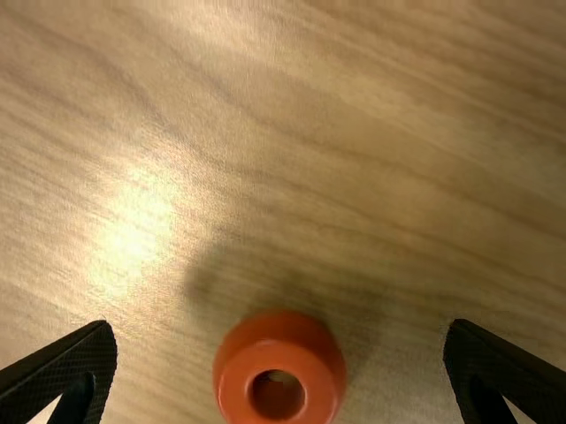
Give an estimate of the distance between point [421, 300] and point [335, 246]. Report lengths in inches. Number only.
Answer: 1.4
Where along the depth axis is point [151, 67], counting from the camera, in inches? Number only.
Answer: 4.3
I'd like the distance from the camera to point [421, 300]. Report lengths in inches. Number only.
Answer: 4.6
